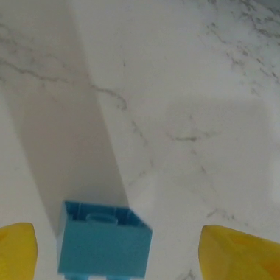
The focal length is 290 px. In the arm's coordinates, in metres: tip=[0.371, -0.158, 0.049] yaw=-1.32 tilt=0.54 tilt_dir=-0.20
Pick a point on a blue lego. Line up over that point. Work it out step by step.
Blue lego: pixel (104, 242)
Going straight down, the gripper lands at: (114, 233)
Error right in the picture ≈ -0.003 m
Error up in the picture ≈ -0.003 m
Picture right, in the arm's axes = (cos(yaw), sin(yaw)) = (cos(-1.32), sin(-1.32)) = (0.248, -0.969)
Picture up, in the arm's axes = (-sin(yaw), cos(yaw)) = (0.969, 0.248)
Move = error right × picture right + error up × picture up = -0.003 × (0.248, -0.969) + (-0.003) × (0.969, 0.248) = (-0.004, 0.002) m
Target = tip + move = (0.371, -0.158) + (-0.004, 0.002) = (0.367, -0.156) m
Length of the move = √((-0.004)² + 0.002²) = 0.004 m
Lined up before moving (within 0.02 m)? 0.004 < 0.02, so yes
